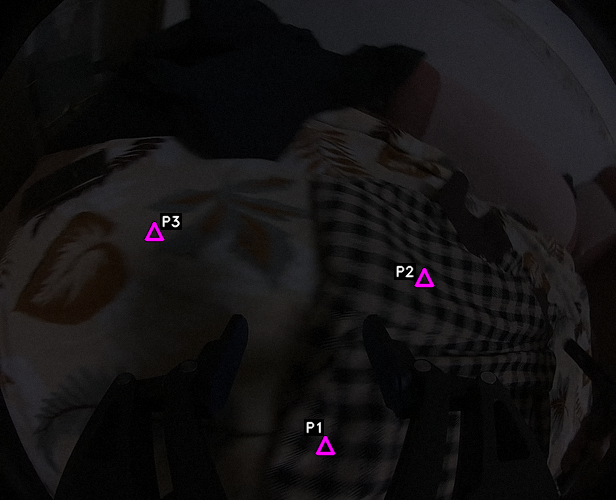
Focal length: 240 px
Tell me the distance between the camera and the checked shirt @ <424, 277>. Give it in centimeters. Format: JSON {"estimate_cm": 20.9}
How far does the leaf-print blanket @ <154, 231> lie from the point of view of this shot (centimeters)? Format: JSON {"estimate_cm": 19.2}
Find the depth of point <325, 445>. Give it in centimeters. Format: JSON {"estimate_cm": 11.9}
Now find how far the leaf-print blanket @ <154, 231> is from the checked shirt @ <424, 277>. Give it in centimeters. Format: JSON {"estimate_cm": 26.3}
